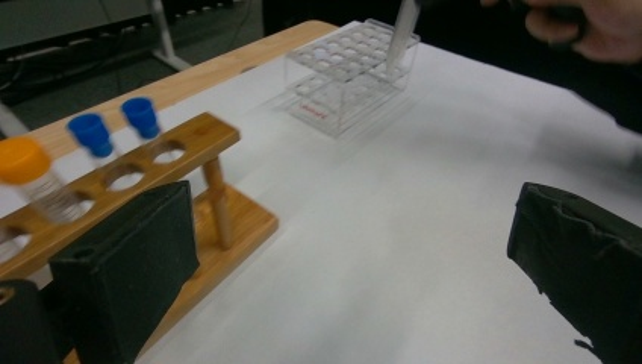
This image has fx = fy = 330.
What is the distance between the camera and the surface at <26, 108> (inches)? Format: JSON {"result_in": 54.1}
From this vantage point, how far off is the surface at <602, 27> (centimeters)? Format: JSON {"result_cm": 23.5}
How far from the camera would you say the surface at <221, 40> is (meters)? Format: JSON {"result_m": 1.966}
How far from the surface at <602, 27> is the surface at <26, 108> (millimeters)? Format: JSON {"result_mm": 1850}
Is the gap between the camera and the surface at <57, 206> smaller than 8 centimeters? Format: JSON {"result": false}
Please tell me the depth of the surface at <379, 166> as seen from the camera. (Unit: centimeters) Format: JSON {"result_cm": 34.0}
